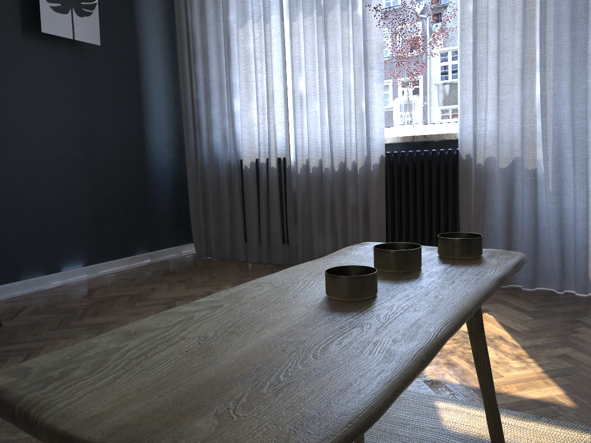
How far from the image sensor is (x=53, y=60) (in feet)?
10.4

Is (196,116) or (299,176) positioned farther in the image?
(196,116)

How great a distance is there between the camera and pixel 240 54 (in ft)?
11.4

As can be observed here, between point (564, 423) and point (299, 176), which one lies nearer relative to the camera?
point (564, 423)

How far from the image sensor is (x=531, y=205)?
102 inches

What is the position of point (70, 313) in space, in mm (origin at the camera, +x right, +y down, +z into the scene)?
(-1134, 423, 2582)

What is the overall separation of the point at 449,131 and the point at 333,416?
3089 mm

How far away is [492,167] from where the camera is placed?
2.73 metres

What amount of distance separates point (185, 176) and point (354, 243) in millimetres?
1663

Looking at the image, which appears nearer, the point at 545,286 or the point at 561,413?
the point at 561,413

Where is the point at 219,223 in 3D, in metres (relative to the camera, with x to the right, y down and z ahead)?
(-0.58, -0.05, 3.86)

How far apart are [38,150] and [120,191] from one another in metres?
0.65

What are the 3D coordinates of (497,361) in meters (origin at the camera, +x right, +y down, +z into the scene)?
(0.70, 0.45, 1.76)

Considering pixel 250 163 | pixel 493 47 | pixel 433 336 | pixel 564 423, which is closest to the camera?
pixel 433 336

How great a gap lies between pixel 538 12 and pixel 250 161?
1.94 m

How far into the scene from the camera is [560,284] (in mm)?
2560

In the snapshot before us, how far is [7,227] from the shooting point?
9.74ft

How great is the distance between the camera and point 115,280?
3.32 meters

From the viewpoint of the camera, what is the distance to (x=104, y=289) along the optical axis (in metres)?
3.07

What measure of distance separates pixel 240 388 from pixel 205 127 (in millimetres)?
3532

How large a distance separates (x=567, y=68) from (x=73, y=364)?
2690 mm

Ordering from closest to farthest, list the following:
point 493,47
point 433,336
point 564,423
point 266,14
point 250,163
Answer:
point 433,336, point 564,423, point 493,47, point 266,14, point 250,163

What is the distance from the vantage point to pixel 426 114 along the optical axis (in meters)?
3.27
